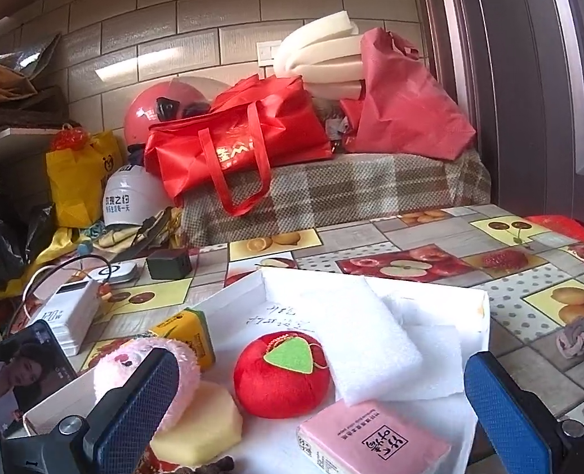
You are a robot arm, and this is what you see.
Locate the pink tissue pack and estimate the distance from the camera (mm). Write 'absent' for anything that's not in the picture.
column 374, row 452, 145 mm
